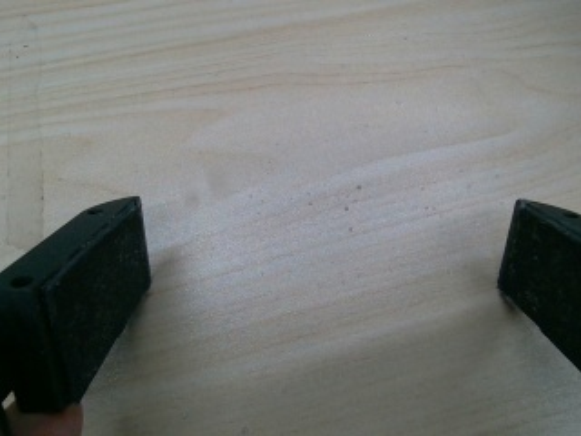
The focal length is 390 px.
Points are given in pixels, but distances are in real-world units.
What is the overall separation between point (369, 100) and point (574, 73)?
0.10 meters

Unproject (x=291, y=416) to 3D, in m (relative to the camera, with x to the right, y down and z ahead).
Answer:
(0.000, 0.060, 0.118)

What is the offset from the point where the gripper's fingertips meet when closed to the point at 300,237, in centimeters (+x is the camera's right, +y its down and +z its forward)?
(-0.9, 0.0, 3.0)

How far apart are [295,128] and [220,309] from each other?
0.258 feet

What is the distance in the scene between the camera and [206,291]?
134 millimetres

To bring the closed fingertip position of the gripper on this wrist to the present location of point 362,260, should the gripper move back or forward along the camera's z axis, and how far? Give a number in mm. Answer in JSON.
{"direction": "forward", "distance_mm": 26}

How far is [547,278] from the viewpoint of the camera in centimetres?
8.8

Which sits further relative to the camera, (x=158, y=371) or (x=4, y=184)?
(x=4, y=184)

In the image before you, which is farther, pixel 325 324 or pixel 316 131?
pixel 316 131

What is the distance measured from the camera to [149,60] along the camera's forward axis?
0.582 feet

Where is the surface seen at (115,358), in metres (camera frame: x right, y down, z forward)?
(-0.052, 0.042, 0.117)

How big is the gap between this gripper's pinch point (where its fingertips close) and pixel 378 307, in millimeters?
35

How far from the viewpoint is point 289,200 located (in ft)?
0.49

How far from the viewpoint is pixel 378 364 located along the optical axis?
0.12m

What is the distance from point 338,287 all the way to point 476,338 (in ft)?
0.16

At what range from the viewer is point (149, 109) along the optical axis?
16.6 centimetres

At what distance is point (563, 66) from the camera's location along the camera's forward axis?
179 mm

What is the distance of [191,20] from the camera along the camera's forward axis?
0.19 m

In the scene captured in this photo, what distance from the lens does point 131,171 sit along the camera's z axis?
153 mm

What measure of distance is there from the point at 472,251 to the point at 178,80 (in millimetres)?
139

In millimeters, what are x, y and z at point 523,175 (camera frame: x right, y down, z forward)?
(93, -17, 154)

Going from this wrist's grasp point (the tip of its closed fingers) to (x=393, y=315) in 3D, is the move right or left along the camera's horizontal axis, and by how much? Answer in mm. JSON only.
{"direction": "right", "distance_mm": 22}

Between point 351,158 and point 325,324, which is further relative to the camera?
point 351,158

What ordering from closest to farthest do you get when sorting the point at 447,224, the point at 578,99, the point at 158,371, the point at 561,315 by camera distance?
the point at 561,315, the point at 158,371, the point at 447,224, the point at 578,99

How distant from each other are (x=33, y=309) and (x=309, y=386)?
8.4 centimetres

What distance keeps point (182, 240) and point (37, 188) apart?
6.2cm

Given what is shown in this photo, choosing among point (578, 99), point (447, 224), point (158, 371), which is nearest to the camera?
point (158, 371)
